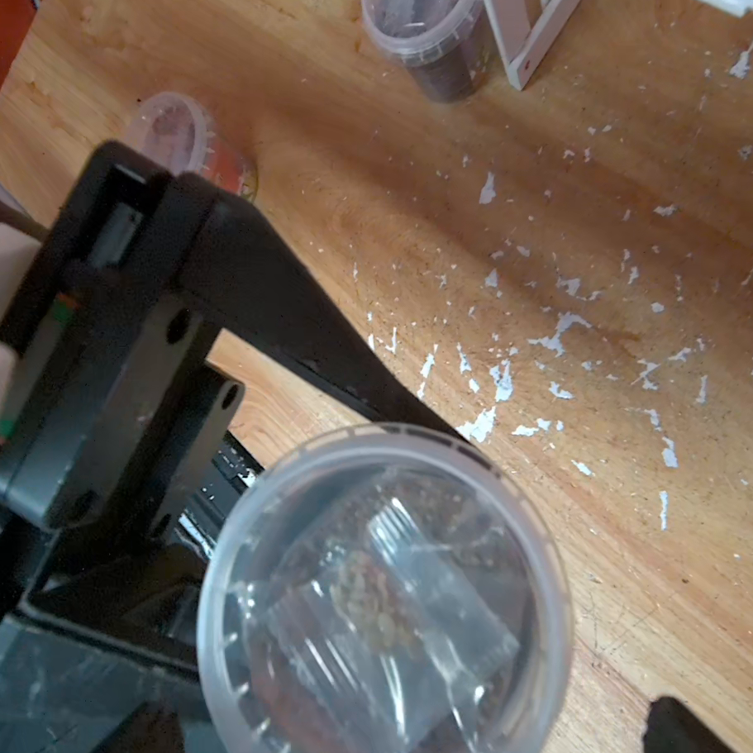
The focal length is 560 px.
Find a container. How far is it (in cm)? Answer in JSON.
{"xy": [426, 22], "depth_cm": 30.1}
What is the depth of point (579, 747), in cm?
30.3
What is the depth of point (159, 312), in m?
0.11
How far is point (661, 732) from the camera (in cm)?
8.9
